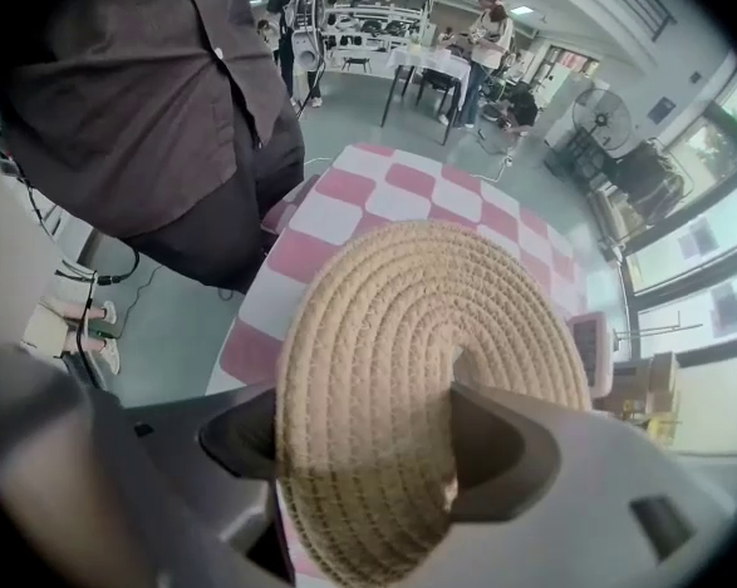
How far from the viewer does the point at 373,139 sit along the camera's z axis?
140.4cm

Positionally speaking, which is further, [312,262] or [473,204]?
[473,204]

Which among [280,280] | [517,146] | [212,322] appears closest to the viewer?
[280,280]

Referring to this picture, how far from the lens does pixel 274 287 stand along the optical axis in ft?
0.698

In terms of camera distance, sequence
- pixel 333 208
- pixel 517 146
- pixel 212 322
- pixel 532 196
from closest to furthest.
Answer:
pixel 333 208 < pixel 212 322 < pixel 532 196 < pixel 517 146

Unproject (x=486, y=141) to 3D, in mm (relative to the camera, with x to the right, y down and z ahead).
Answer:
(1385, -1815, 1636)

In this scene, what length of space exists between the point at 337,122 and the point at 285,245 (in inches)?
81.28

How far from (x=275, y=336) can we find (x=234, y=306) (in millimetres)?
1069

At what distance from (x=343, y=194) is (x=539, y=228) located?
370mm

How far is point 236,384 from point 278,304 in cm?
10.5

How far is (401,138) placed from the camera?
4.743 ft

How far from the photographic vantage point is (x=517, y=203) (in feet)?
0.958

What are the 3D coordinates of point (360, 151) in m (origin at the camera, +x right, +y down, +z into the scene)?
(-0.015, -0.254, 0.289)

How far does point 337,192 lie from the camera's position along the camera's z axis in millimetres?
257

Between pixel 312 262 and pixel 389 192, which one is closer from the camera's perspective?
pixel 312 262

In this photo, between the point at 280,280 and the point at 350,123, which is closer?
the point at 280,280

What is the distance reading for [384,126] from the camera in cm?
150.1

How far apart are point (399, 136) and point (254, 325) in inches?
79.57

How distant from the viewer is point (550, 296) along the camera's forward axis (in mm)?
242

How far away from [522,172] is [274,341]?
2.671 meters

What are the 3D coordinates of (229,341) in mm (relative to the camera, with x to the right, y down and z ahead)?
(-163, 56, 191)

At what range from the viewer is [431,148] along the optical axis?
4.711ft

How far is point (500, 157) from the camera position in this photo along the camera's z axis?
5.085ft
